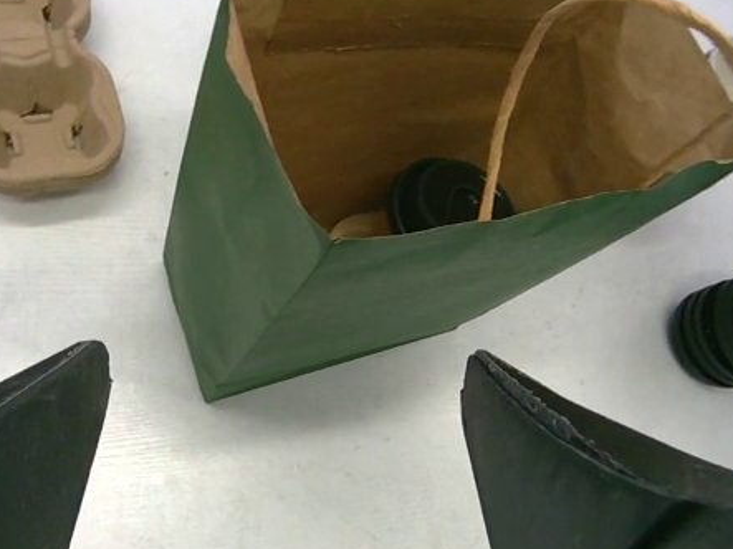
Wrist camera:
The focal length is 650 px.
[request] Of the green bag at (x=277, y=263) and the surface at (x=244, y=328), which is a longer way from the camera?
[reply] In terms of distance to the camera, between the green bag at (x=277, y=263) and the surface at (x=244, y=328) the larger belongs to the surface at (x=244, y=328).
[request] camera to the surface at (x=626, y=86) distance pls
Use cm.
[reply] Seen from the camera, the surface at (x=626, y=86) lies at a depth of 34.6 centimeters.
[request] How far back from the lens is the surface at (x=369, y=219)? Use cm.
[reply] The z-distance from the camera to the surface at (x=369, y=219) is 50.7 centimeters.
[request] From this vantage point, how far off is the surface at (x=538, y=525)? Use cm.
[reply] From the viewpoint of this photo, the surface at (x=538, y=525) is 10.2 centimeters away.
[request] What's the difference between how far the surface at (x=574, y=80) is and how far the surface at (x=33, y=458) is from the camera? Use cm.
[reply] Along the optical axis, the surface at (x=574, y=80) is offset behind the surface at (x=33, y=458) by 26.6 centimeters.
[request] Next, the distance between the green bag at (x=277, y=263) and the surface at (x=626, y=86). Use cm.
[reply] As the crow flies, the green bag at (x=277, y=263) to the surface at (x=626, y=86) is 21.3 centimeters.
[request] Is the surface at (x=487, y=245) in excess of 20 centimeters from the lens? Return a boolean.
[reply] True
